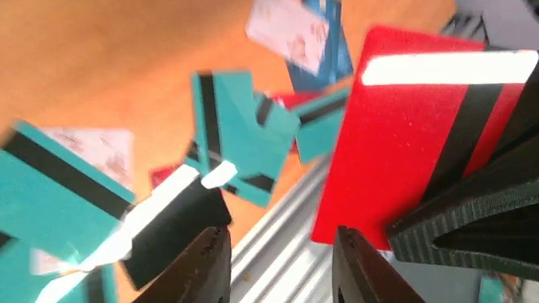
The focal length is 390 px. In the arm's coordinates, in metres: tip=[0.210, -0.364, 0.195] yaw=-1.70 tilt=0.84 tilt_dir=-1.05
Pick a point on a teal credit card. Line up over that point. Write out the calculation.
Teal credit card: at (33, 190)
Where the gripper would land: (82, 167)
Error right in the picture ≈ -0.027 m
Error up in the picture ≈ -0.013 m
Picture right, in the arm's axes = (cos(yaw), sin(yaw)) = (cos(-1.70), sin(-1.70)) = (-0.129, -0.992)
Picture up, in the arm's axes = (-sin(yaw), cos(yaw)) = (0.992, -0.129)
Move = error right * picture right + error up * picture up = -0.027 * (-0.129, -0.992) + (-0.013) * (0.992, -0.129) = (-0.009, 0.028) m
Target = tip + move = (0.210, -0.364) + (-0.009, 0.028) = (0.201, -0.336) m
Distance to move = sqrt((-0.009)^2 + 0.028^2) = 0.029 m
Lined up before moving (within 0.02 m)? 0.029 >= 0.02, so no
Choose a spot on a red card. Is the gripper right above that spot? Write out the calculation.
Red card: at (411, 138)
Where the gripper would land: (82, 167)
Error right in the picture ≈ 0.052 m
Error up in the picture ≈ 0.026 m
Picture right, in the arm's axes = (cos(yaw), sin(yaw)) = (cos(-1.70), sin(-1.70)) = (-0.129, -0.992)
Picture up, in the arm's axes = (-sin(yaw), cos(yaw)) = (0.992, -0.129)
Move = error right * picture right + error up * picture up = 0.052 * (-0.129, -0.992) + 0.026 * (0.992, -0.129) = (0.019, -0.055) m
Target = tip + move = (0.210, -0.364) + (0.019, -0.055) = (0.229, -0.419) m
Distance to move = sqrt(0.019^2 + (-0.055)^2) = 0.058 m
Lined up (within 0.02 m)? 0.058 >= 0.02, so no
